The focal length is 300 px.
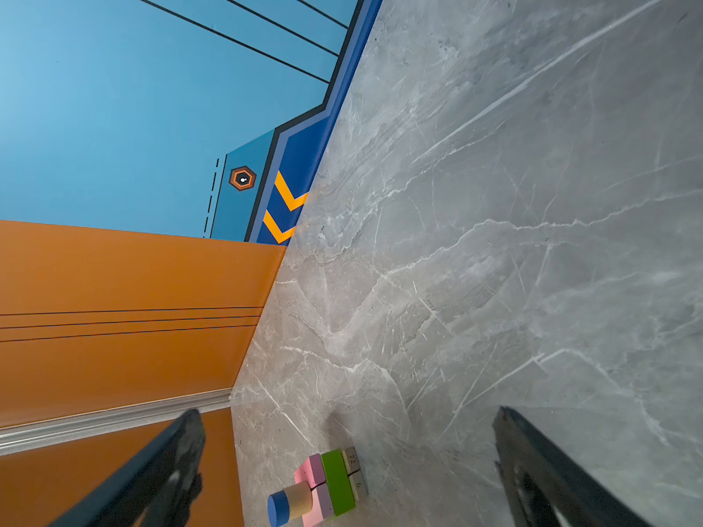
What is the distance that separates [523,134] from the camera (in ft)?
0.75

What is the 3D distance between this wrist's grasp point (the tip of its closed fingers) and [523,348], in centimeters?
18.2

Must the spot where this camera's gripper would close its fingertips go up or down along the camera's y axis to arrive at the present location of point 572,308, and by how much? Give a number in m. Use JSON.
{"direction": "up", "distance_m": 0.020}

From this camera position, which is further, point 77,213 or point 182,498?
point 77,213

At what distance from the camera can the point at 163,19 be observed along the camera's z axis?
0.35 m

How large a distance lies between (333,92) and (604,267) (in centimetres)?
43.3

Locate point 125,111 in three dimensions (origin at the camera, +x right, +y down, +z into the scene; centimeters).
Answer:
(-30.4, -19.2, 38.9)

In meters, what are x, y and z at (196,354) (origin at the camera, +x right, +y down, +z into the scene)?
(-0.416, 0.227, 0.796)

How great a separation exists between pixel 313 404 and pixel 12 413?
2.455 ft

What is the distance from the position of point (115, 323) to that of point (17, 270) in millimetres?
189

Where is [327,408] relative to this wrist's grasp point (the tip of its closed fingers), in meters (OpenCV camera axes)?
(-0.034, 0.156, 0.357)

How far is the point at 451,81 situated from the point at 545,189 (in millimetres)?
143

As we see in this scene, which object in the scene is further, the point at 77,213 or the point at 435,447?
the point at 77,213

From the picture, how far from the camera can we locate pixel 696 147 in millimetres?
155

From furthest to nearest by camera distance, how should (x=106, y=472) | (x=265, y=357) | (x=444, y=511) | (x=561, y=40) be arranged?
1. (x=106, y=472)
2. (x=265, y=357)
3. (x=444, y=511)
4. (x=561, y=40)

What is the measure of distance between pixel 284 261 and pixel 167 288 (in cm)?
24.6

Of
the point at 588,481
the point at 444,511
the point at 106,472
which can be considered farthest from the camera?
the point at 106,472

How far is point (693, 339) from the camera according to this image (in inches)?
6.09

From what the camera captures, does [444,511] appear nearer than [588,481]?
No

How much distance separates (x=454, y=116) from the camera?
0.28 meters

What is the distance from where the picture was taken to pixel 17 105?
344 mm

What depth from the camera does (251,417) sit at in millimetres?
756

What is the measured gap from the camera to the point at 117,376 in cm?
73.3

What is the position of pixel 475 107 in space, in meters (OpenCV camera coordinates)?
(0.111, -0.132, 0.264)

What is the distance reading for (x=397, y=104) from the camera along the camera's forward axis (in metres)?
0.35

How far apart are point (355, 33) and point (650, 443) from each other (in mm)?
511

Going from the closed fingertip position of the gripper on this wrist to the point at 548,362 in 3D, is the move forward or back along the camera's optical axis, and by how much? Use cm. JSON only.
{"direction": "forward", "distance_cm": 11.3}
